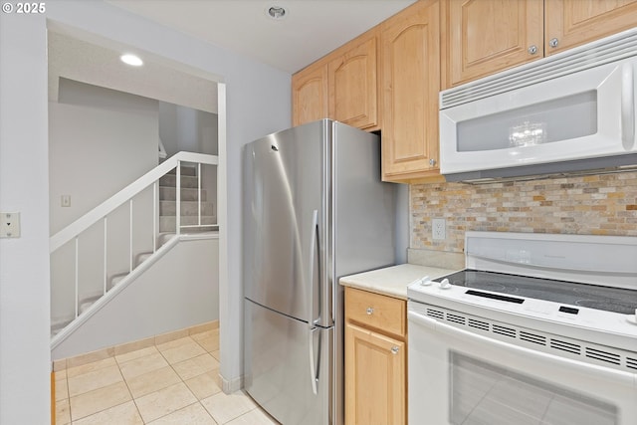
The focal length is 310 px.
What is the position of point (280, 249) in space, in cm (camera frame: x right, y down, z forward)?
(-22, 21, 179)

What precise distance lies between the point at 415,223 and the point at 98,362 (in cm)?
275

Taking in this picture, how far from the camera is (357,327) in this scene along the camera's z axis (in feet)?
5.07

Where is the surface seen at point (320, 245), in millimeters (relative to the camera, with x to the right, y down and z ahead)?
(13, 168, 1582)

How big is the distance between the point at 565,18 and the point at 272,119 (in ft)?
5.71

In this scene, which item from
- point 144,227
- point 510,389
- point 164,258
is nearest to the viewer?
point 510,389

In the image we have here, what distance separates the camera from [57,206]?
9.93ft

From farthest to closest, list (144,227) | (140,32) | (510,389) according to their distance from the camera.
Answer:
(144,227) > (140,32) > (510,389)

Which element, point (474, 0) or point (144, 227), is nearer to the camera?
point (474, 0)

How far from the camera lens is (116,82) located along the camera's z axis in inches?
101

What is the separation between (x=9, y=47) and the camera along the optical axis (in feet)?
4.44

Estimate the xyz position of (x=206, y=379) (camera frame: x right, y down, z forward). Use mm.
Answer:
(-826, 1233, 2287)

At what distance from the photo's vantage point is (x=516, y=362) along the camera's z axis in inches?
39.5

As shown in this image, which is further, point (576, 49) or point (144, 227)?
point (144, 227)

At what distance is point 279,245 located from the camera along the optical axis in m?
1.80

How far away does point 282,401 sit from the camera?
1774 mm

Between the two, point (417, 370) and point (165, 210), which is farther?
point (165, 210)

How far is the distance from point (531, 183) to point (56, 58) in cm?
309

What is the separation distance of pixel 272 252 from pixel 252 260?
253mm

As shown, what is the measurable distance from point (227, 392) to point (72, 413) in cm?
91

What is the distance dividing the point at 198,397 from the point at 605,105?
259 cm

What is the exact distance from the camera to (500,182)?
160 centimetres

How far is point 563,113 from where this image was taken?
3.79 ft
